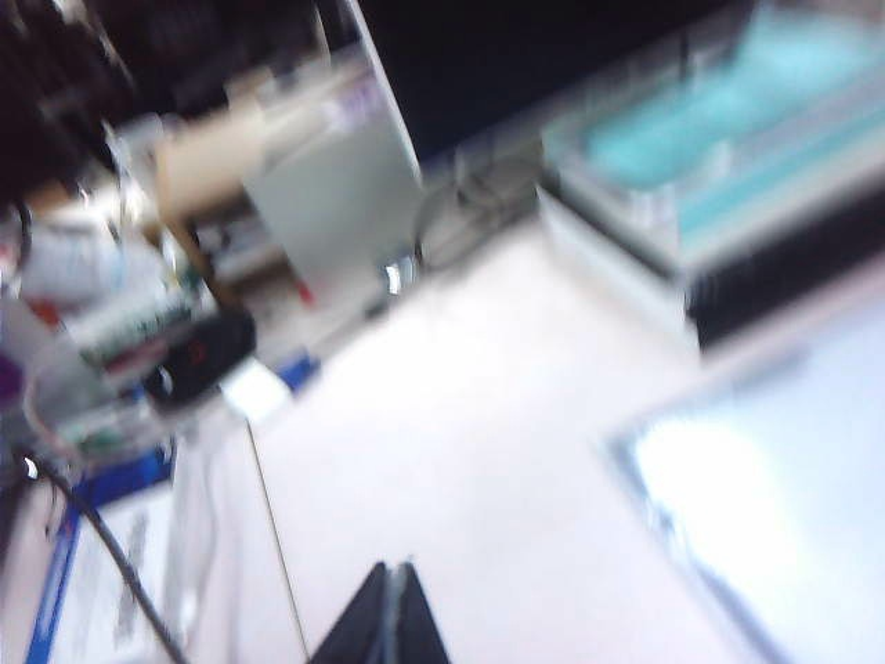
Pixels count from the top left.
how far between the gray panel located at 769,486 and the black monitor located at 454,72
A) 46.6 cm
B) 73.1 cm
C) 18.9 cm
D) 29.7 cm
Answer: D)
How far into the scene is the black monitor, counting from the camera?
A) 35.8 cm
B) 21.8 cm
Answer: A)
